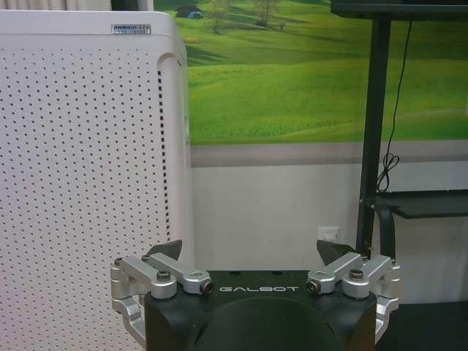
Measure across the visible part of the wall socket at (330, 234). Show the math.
Physical size ~ 7.9 cm
Endpoints: (318, 234), (338, 234)
Apparent size = 338 - 318 = 20 px
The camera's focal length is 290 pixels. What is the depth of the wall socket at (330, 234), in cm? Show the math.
Depth = focal length * physical size / apparent size = 290 * 7.9 / 20 = 114.5 cm
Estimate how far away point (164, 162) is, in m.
0.56
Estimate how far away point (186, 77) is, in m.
0.76
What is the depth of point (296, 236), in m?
1.15
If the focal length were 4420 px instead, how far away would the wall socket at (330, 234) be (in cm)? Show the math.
Depth = focal length * physical size / apparent size = 4420 * 7.9 / 20 = 1745.9 cm
